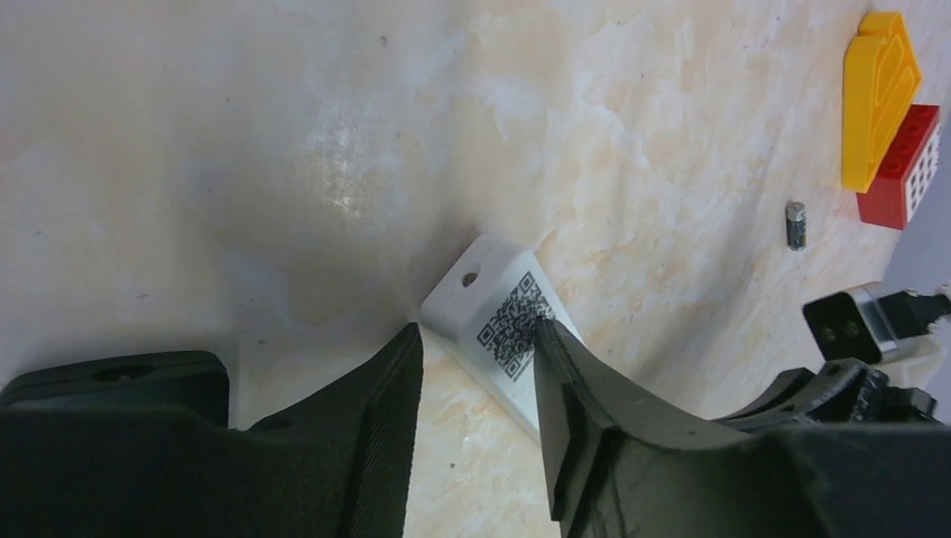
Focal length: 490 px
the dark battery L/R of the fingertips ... right
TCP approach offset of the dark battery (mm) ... 153
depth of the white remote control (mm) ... 140
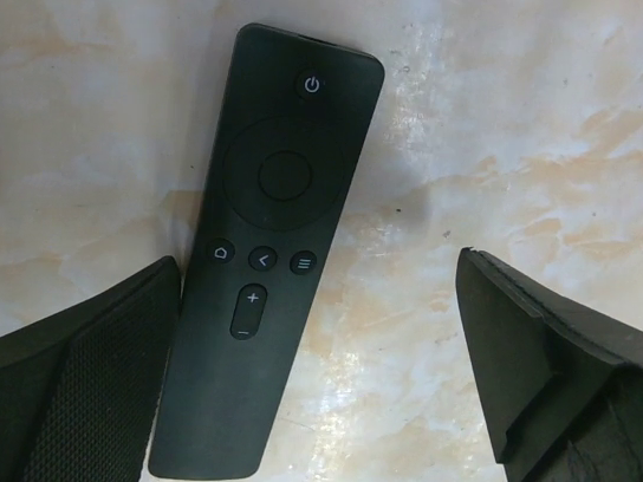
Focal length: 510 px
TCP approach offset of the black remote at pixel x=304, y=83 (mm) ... 20
